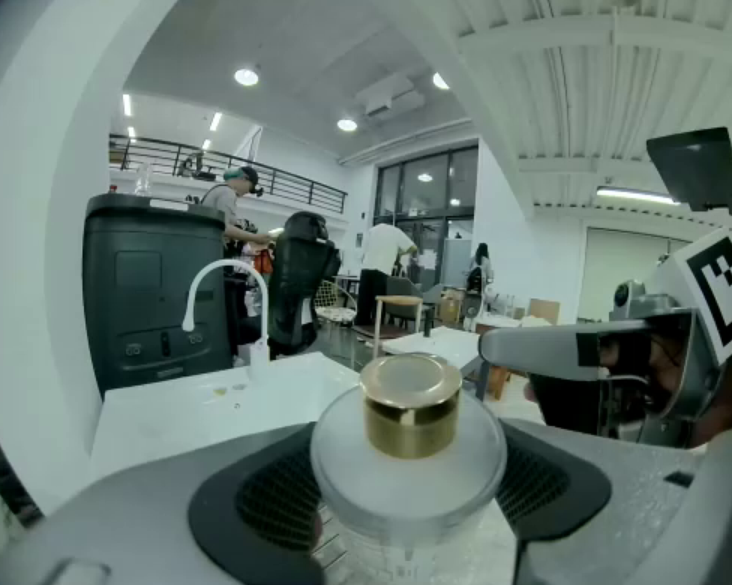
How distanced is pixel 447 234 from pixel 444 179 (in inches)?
58.87

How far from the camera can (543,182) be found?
2677 mm

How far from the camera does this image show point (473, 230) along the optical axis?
456.3cm

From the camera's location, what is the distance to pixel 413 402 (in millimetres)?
67

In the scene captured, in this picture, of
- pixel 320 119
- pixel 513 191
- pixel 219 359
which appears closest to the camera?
pixel 219 359

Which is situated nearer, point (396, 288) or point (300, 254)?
point (300, 254)

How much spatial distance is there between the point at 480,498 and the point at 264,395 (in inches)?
26.91

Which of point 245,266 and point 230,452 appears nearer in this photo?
point 230,452

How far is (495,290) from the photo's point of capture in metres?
4.222

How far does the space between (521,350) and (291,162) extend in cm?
724.7

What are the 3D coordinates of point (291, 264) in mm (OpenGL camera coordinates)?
(-405, 153, -1241)

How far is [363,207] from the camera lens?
687.8 centimetres

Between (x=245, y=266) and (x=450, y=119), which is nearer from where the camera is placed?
(x=245, y=266)

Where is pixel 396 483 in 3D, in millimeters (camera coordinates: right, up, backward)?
(8, -68, -64)

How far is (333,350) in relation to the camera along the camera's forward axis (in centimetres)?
241.1

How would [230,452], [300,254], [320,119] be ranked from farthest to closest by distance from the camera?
1. [320,119]
2. [300,254]
3. [230,452]

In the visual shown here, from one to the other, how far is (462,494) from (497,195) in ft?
17.723

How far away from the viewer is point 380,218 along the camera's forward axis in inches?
265.75

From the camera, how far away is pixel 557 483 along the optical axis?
4.4 cm

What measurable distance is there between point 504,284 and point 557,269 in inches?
43.25

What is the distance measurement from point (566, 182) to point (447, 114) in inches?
139.24

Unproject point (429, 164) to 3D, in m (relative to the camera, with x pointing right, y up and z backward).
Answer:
(1.609, 3.527, -5.615)

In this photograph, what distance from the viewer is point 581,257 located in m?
3.096
